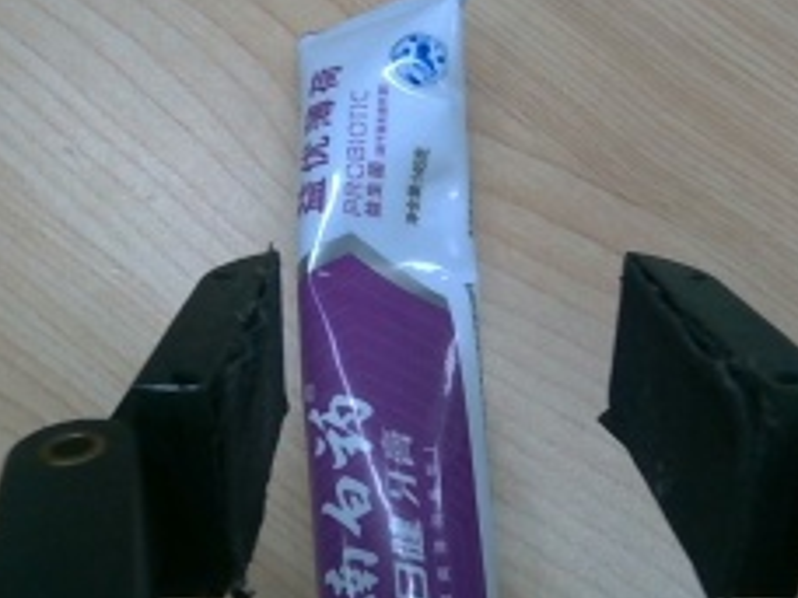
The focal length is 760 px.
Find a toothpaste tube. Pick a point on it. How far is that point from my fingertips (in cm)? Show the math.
Where the fingertips would meet: pixel (447, 306), depth ≈ 11.2 cm
Toothpaste tube: pixel (390, 361), depth ≈ 14.5 cm
Forward = object depth − fingertip depth = 14.5 − 11.2 = 3.3 cm
Right of the fingertips ≈ -0.8 cm
Down from the fingertips ≈ 1.3 cm
Distance = √(forward² + right² + down²) = √(3.3² + (-0.8)² + 1.3²) = 3.6 cm
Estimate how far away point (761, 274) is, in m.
0.17
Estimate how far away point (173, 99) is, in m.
0.18
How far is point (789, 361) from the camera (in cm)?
7.2
